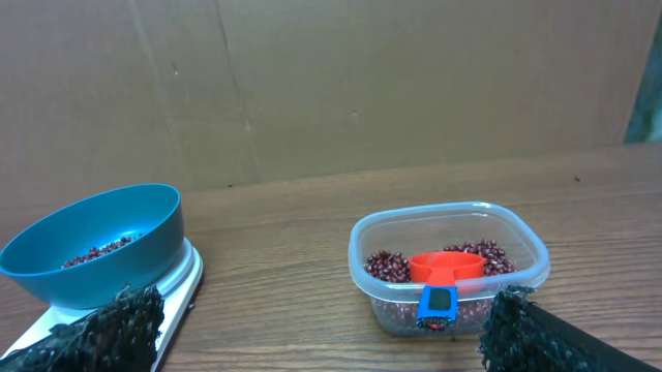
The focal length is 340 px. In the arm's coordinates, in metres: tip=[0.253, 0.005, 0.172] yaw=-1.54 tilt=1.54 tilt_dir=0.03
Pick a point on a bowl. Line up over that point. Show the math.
Bowl: pixel (137, 210)
Going straight down, the gripper lands: below the image
Error right in the image ~ -0.269 m
Error up in the image ~ 0.304 m
Image right, in the arm's axes = (cos(yaw), sin(yaw)) = (cos(-1.54), sin(-1.54)) = (0.031, -1.000)
Image up, in the arm's axes = (-sin(yaw), cos(yaw)) = (1.000, 0.031)
Move = error right * image right + error up * image up = -0.269 * (0.031, -1.000) + 0.304 * (1.000, 0.031) = (0.296, 0.278) m
New position = tip + move = (0.253, 0.005) + (0.296, 0.278) = (0.549, 0.283) m
Distance to move = sqrt(0.296**2 + 0.278**2) = 0.406 m
Lined up before moving (within 0.02 m)? 0.406 >= 0.02, so no
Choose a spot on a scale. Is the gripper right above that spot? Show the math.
Scale: pixel (178, 282)
Going straight down, the gripper lands: below the image
Error right in the image ~ -0.187 m
Error up in the image ~ 0.208 m
Image right, in the arm's axes = (cos(yaw), sin(yaw)) = (cos(-1.54), sin(-1.54)) = (0.031, -1.000)
Image up, in the arm's axes = (-sin(yaw), cos(yaw)) = (1.000, 0.031)
Move = error right * image right + error up * image up = -0.187 * (0.031, -1.000) + 0.208 * (1.000, 0.031) = (0.202, 0.193) m
New position = tip + move = (0.253, 0.005) + (0.202, 0.193) = (0.455, 0.198) m
Distance to move = sqrt(0.202**2 + 0.193**2) = 0.279 m
Lined up (within 0.02 m)? 0.279 >= 0.02, so no
